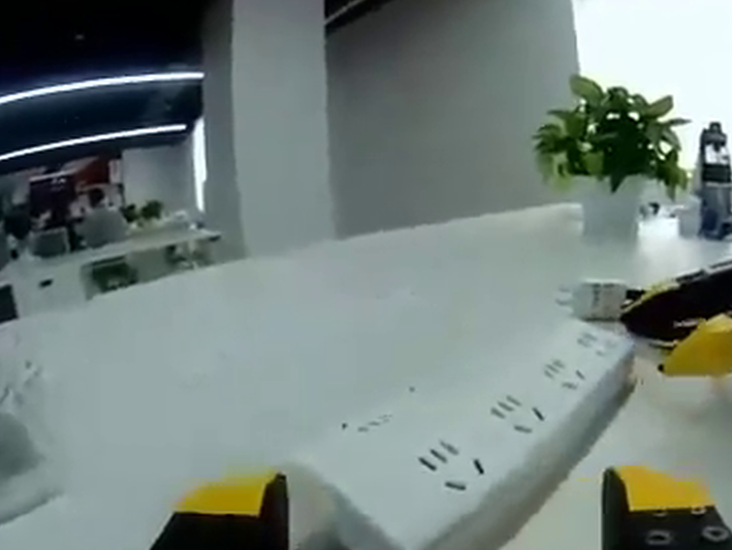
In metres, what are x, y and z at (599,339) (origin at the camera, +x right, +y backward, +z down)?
(0.143, -0.233, 0.040)

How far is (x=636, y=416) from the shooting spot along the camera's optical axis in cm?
19.2

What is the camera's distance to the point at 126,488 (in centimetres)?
18.6

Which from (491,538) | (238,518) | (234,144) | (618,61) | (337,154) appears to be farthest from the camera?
(337,154)

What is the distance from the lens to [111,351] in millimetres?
415

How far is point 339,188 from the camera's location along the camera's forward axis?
394.9 centimetres

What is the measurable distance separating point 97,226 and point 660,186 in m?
3.418

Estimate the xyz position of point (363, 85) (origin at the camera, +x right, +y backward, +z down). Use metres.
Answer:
(-0.060, -3.430, -1.624)

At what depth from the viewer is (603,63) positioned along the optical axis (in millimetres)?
1907

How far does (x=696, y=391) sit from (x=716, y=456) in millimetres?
68

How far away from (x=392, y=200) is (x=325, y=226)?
24.43 inches

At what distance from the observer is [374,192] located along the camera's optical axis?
3.607 m

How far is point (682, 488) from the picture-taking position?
0.232ft

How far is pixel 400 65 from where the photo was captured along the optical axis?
10.070 ft

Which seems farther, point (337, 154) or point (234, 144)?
point (337, 154)

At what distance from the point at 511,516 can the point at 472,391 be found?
0.067 metres

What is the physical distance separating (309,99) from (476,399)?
10.181ft

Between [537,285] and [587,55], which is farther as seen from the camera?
[587,55]

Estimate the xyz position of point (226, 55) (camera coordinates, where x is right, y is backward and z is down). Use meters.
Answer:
(-1.025, -2.598, -1.511)

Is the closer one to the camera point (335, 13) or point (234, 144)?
point (234, 144)

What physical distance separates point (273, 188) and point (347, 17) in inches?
73.78

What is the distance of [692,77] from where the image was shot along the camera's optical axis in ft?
5.045

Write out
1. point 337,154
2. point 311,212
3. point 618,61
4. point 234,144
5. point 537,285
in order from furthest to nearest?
1. point 337,154
2. point 311,212
3. point 234,144
4. point 618,61
5. point 537,285
